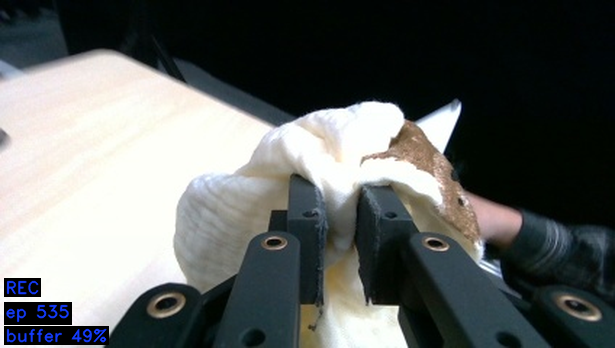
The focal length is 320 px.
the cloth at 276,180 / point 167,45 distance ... 165.5 cm
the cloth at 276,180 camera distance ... 10.8 cm
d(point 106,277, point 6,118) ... 23.9 cm
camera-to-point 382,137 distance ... 10.6 cm
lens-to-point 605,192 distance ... 84.3 cm
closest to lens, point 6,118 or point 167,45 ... Point 6,118
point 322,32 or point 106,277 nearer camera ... Point 106,277
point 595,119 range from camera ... 81.1 cm
